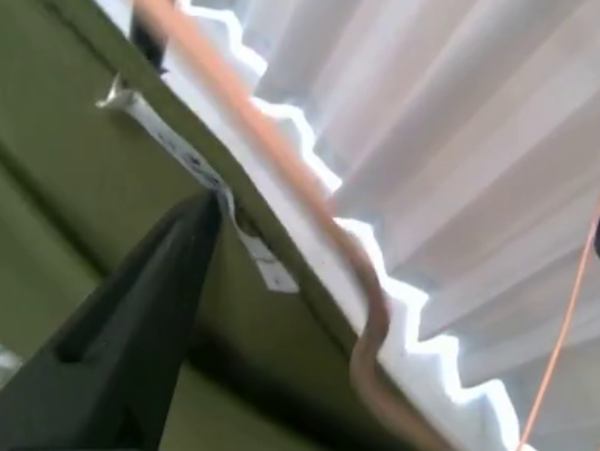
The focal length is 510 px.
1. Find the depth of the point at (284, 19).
The camera is 1.31 m from the point at (284, 19).
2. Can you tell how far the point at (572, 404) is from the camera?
Approximately 1.13 m.
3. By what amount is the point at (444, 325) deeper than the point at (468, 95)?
Approximately 0.24 m.
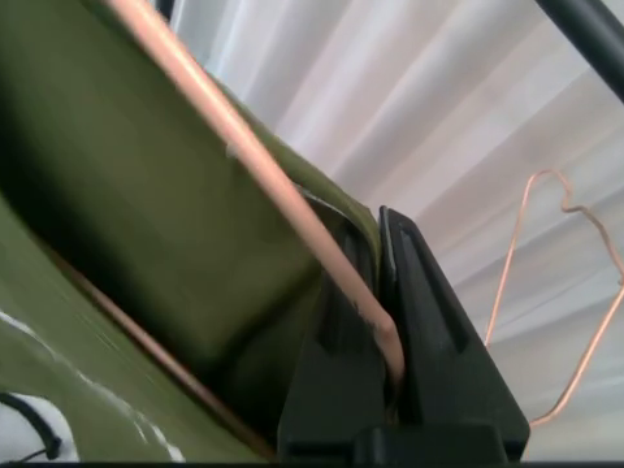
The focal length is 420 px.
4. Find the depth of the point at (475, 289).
The camera is 1.06 m from the point at (475, 289).
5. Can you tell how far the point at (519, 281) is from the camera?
Approximately 0.97 m.
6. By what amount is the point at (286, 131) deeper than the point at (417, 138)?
Approximately 0.31 m.
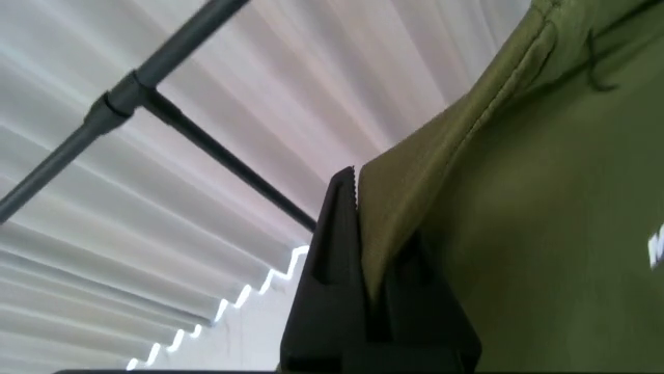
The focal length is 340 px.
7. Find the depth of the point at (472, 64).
The camera is 1.11 m from the point at (472, 64).
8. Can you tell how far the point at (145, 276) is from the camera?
Approximately 1.42 m.
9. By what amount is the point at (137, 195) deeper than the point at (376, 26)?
Approximately 0.17 m.
